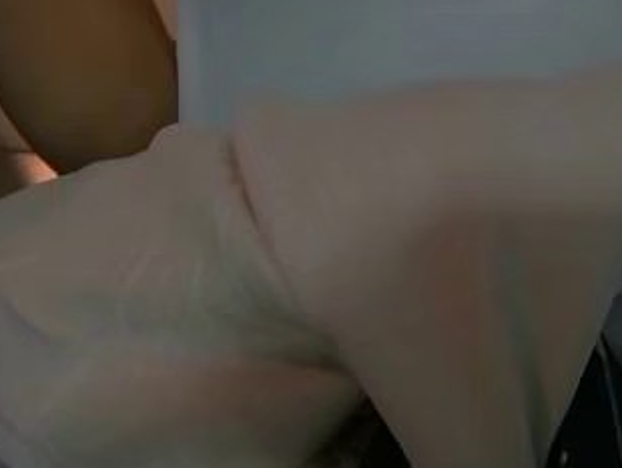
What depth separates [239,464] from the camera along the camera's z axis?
101 mm

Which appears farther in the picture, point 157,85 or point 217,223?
point 157,85

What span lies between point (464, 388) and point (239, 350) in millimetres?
35

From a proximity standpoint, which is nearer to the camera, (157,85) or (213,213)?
(213,213)

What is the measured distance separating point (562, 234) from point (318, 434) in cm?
3.6

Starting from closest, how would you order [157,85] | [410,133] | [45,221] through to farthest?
[410,133] → [45,221] → [157,85]

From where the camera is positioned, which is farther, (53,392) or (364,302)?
(53,392)

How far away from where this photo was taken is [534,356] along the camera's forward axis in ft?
0.237

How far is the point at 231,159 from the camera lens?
4.08 inches

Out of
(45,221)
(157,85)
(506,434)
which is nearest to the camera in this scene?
(506,434)

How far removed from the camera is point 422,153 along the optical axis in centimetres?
8.8

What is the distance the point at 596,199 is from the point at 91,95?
50.2 cm

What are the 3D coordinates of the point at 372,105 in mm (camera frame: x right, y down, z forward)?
(7, -15, 97)

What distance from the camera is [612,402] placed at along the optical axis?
0.073 meters

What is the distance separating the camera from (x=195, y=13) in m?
0.533

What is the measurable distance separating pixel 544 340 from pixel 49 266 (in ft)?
0.234

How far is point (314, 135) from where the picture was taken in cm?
9.7

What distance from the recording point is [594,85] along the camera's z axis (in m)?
0.093

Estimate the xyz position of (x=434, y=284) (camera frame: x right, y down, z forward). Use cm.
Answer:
(1.2, 0.5, 7.6)

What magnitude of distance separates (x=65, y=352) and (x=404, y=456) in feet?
0.184

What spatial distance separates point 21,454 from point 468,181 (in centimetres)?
7.2

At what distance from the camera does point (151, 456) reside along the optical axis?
0.355 ft

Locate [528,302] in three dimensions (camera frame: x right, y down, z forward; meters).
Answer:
(0.020, 0.006, 0.075)
